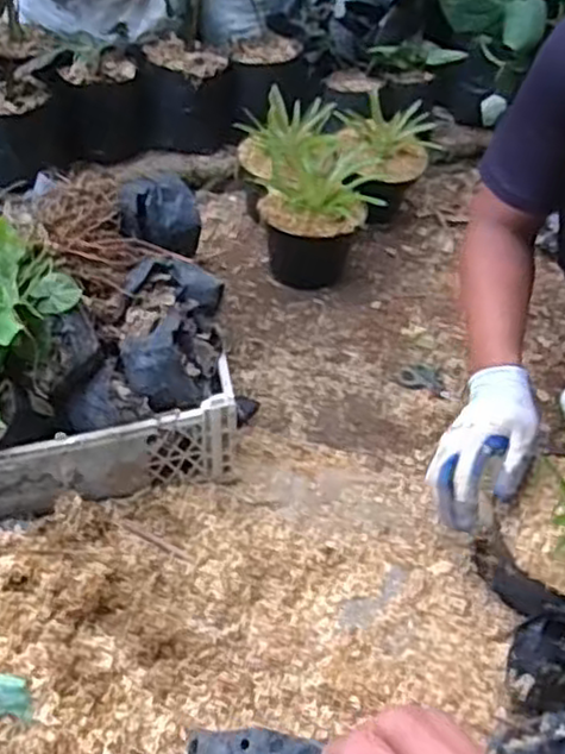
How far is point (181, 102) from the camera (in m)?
1.443
